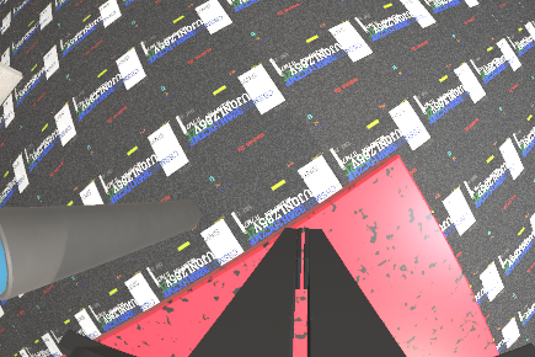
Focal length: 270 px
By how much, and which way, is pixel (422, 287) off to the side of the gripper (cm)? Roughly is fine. right: 8 cm
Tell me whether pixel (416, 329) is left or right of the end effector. right
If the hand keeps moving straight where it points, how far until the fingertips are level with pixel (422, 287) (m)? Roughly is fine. about 0.05 m
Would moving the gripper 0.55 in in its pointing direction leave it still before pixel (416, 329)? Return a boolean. true
